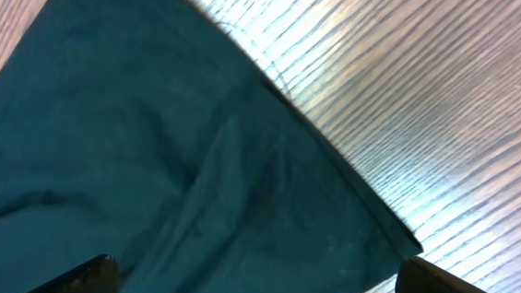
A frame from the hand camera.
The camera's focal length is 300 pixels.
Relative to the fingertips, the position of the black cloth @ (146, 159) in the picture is higher.
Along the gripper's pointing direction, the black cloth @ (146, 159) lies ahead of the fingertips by 13.5 centimetres.
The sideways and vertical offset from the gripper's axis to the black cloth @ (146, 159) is 8.5 centimetres left and 2.2 centimetres down.
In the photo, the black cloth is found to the left of the gripper.
